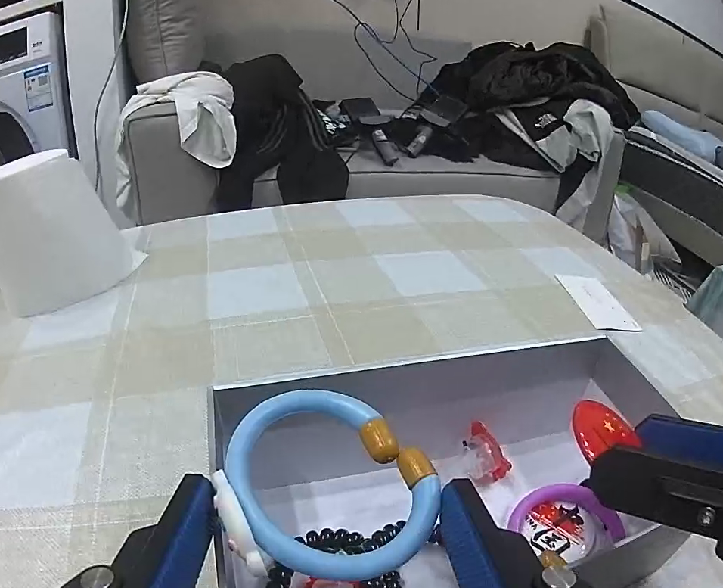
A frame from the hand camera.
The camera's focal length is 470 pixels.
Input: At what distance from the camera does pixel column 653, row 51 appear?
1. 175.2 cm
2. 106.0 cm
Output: 1
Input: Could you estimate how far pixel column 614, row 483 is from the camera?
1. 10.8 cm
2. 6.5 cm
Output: 1
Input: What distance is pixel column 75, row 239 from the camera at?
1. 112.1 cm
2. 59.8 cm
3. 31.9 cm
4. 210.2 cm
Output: 3
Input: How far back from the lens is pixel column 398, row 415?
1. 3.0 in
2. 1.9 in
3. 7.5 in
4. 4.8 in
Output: 3
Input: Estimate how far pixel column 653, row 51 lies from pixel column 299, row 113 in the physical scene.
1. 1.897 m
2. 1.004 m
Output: 1
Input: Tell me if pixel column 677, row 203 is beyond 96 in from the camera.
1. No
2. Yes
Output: 1
